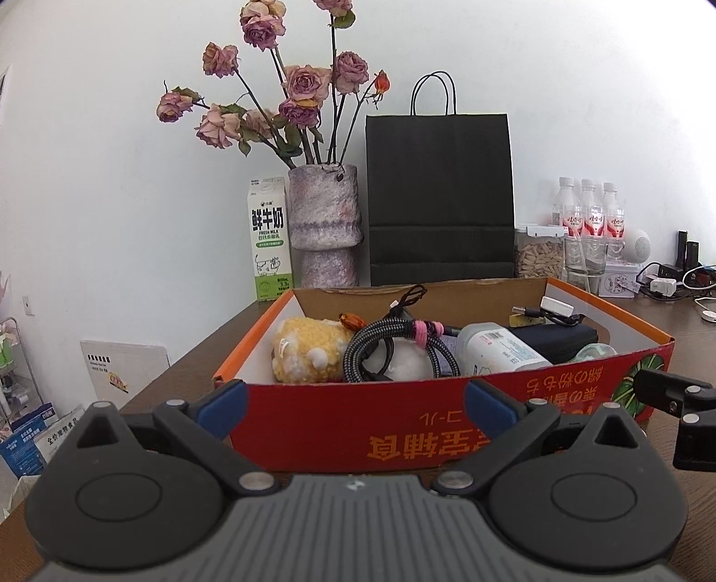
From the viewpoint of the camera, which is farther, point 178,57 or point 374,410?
point 178,57

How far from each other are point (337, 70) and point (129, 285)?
2.519 feet

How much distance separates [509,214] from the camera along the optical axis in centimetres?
53.6

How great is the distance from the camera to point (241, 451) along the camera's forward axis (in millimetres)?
194

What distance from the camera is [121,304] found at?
81.2 centimetres

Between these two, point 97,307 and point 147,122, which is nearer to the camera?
point 147,122

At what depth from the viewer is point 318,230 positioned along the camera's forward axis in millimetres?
578

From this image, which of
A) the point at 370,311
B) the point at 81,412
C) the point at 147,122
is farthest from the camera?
the point at 81,412

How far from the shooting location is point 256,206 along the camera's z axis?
60.4cm

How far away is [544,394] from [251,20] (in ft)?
1.887

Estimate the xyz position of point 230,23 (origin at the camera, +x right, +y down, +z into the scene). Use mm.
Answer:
(-313, -660, 598)

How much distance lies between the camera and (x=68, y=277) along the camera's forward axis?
0.819 metres

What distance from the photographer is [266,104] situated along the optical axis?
2.120ft

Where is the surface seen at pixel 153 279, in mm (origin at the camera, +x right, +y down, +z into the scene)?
(-537, -32, 780)

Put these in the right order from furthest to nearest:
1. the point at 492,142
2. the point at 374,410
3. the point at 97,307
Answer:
1. the point at 97,307
2. the point at 492,142
3. the point at 374,410

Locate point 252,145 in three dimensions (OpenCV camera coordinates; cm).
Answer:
(-23.1, -32.2, 67.6)

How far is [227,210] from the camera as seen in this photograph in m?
0.716

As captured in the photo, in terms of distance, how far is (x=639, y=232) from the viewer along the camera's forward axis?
562mm

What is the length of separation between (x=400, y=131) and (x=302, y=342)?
459 millimetres

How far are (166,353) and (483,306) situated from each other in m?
0.823

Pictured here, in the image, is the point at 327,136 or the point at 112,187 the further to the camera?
the point at 112,187

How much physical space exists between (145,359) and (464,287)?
0.897m

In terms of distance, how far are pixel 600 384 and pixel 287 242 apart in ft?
1.829
